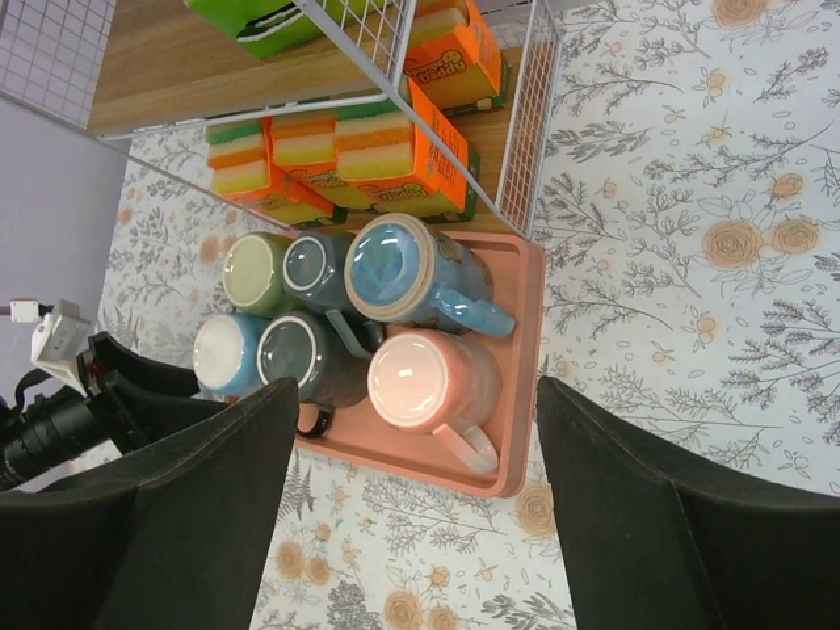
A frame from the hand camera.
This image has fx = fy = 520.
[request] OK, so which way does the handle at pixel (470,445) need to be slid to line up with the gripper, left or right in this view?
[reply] left
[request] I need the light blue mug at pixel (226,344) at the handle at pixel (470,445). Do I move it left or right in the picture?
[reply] right
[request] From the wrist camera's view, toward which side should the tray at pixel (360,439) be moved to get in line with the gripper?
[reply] right
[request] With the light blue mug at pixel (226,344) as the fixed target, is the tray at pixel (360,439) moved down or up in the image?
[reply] up
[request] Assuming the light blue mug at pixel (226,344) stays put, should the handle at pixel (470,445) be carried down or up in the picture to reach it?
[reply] up
